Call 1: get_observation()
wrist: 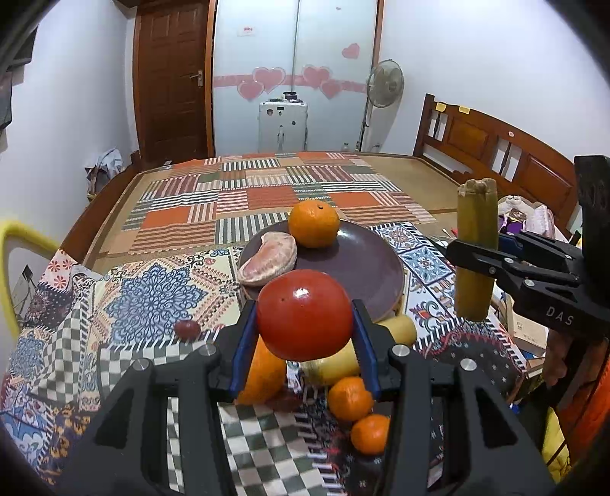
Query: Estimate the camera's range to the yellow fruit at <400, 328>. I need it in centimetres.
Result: 18.9 cm
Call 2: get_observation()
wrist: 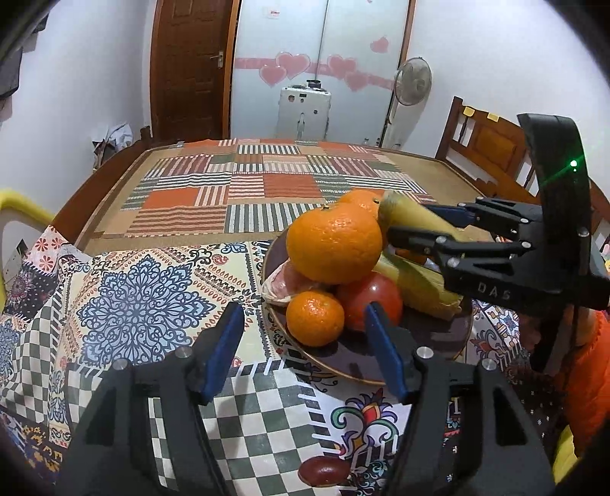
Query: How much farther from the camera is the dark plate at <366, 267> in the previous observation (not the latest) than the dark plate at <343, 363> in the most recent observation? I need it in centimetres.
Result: 15.2 cm
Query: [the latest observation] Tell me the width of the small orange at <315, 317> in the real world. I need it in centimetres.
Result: 3.5 cm
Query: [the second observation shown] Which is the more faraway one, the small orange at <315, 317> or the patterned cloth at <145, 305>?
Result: The patterned cloth
